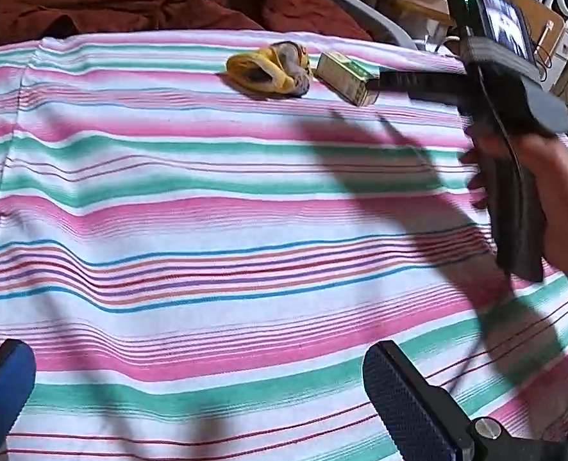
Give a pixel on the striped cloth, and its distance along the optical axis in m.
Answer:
(201,240), 0.221 m

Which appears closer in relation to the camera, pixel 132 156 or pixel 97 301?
pixel 97 301

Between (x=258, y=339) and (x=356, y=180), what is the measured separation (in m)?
0.165

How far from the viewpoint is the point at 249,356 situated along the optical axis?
0.183 meters

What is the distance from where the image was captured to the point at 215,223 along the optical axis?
0.760ft

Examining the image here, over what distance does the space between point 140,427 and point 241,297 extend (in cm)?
8.6

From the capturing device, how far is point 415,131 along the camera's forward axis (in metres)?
0.404

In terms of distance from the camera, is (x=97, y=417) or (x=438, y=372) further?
(x=438, y=372)

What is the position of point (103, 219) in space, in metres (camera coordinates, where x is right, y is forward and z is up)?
(-0.105, 0.213, 0.006)

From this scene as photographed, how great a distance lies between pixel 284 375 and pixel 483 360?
0.138 meters

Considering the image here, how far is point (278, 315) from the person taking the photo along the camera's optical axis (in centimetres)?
20.4

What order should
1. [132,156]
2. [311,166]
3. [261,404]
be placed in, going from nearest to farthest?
[261,404], [132,156], [311,166]

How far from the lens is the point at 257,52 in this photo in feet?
1.107

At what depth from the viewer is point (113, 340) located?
0.167 m

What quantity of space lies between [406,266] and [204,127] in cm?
18.1

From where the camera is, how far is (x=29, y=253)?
0.174m

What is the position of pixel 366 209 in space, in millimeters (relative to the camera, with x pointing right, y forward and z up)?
(61, 286, 15)

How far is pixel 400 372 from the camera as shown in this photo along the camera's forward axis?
9.5 cm
